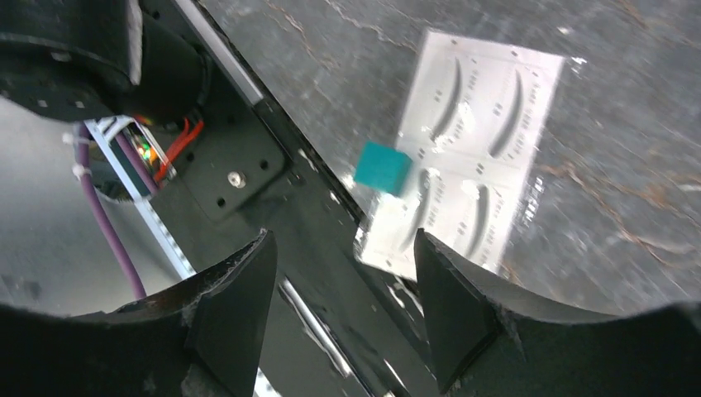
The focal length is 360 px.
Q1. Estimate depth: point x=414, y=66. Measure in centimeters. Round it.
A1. About 23 centimeters.

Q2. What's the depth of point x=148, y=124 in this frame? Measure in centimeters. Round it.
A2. About 25 centimeters.

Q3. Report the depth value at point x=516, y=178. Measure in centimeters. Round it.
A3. About 21 centimeters.

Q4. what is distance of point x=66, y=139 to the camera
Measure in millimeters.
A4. About 278 millimeters.

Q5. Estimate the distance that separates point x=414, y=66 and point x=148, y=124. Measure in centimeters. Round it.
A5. About 19 centimeters.

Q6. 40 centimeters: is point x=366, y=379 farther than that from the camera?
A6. No.

